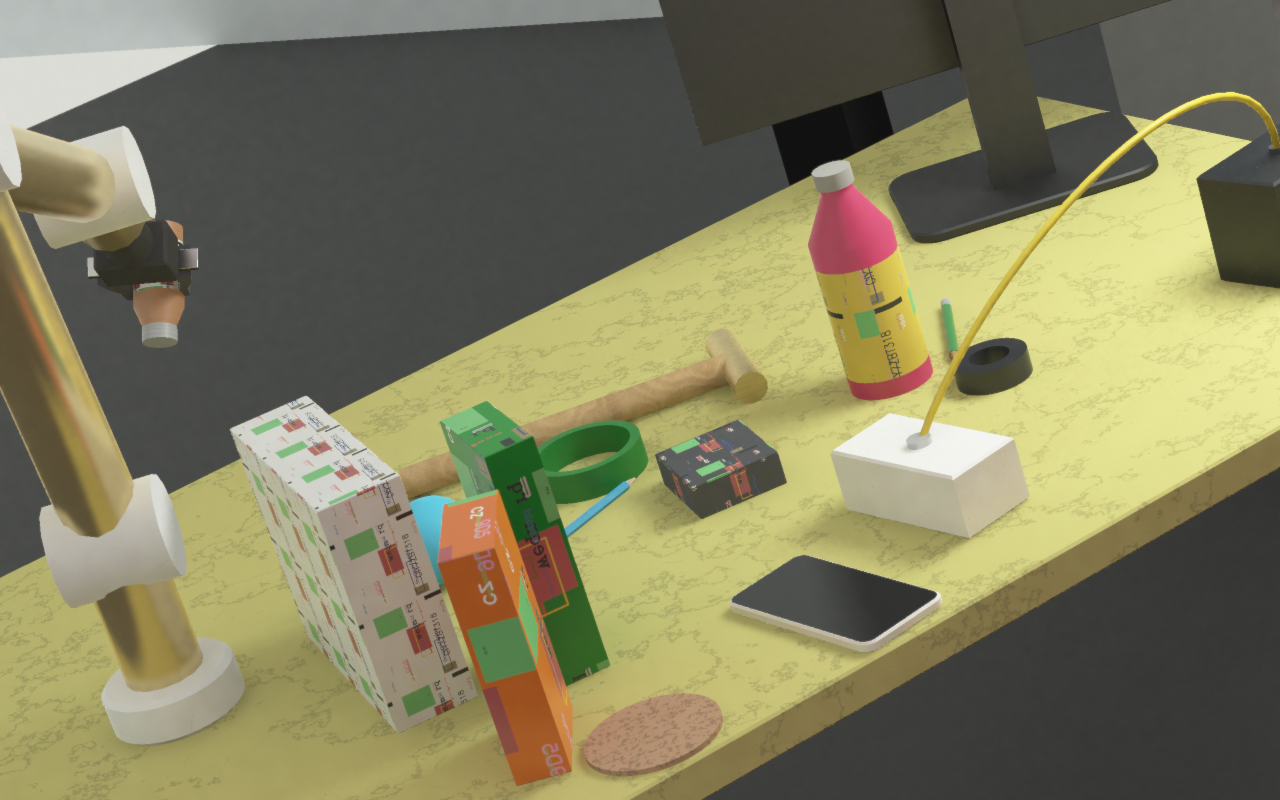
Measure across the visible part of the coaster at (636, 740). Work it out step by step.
Real size ~ 9.3 cm
Edge pixels: (585, 757), (721, 712)
Size in pixels = sqrt((721 - 585)**2 + (757 - 712)**2) = 143 px
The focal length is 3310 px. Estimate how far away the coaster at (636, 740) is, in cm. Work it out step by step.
Distance = focal length * real size / size in pixels = 3310 * 9.3 / 143 = 215.3 cm
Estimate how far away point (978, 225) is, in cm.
281.4
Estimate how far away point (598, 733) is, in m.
2.186
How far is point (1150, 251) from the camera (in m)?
2.666
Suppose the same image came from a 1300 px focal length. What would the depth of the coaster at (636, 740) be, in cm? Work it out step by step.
Distance = focal length * real size / size in pixels = 1300 * 9.3 / 143 = 84.5 cm
